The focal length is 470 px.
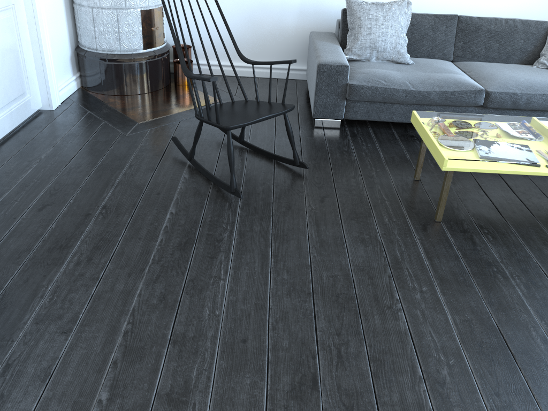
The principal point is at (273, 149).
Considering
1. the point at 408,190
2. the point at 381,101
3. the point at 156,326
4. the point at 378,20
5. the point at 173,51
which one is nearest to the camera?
the point at 156,326

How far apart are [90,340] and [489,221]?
194 centimetres

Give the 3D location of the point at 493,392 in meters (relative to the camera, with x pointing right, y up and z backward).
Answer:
(0.71, -0.79, -1.54)

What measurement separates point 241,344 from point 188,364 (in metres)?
0.19

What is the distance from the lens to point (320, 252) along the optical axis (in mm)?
2138

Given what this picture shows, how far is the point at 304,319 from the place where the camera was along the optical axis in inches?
69.9

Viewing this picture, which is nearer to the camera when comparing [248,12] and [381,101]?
[381,101]

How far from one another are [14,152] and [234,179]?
1.42 meters

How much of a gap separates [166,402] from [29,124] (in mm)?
2419

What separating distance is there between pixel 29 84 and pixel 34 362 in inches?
88.6

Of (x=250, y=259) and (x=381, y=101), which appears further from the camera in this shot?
(x=381, y=101)

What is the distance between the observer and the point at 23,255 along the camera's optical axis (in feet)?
6.62

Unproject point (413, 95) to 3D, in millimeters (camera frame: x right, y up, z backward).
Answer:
(963, 372, -3254)

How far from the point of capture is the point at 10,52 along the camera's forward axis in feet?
9.88

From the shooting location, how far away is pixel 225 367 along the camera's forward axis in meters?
1.57

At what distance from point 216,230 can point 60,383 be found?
925 millimetres

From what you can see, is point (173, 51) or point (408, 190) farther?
point (173, 51)

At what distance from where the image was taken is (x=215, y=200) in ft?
8.13

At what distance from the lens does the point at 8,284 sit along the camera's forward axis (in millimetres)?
1859

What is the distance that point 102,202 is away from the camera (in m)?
2.41

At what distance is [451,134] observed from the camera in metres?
11.3

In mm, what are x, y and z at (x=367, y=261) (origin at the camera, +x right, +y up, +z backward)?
(416, -499, -2097)

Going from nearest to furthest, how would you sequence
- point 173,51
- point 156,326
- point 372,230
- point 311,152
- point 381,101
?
point 156,326, point 372,230, point 311,152, point 381,101, point 173,51
